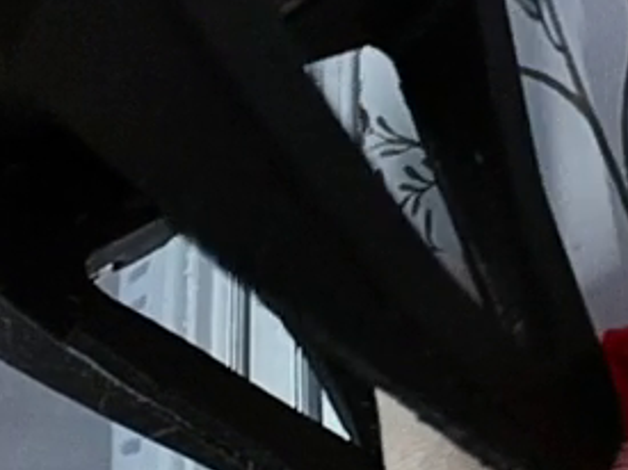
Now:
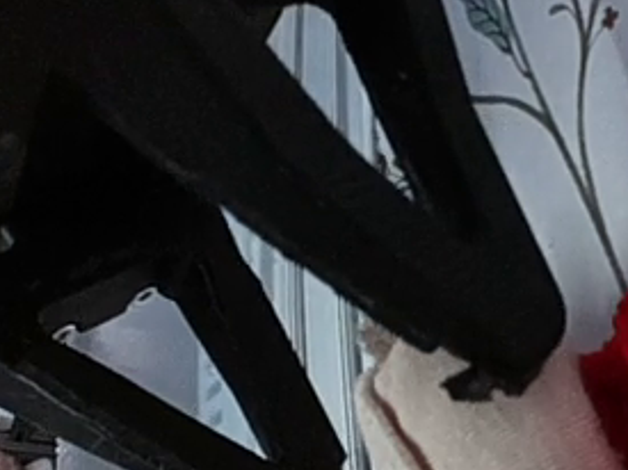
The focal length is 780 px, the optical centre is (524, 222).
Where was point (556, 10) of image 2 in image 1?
out of view
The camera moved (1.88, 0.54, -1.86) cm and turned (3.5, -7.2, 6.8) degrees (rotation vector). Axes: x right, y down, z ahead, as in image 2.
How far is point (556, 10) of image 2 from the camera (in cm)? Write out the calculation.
In image 1: out of view, so can't triangulate
Depth by eye ≈ 14.7 cm
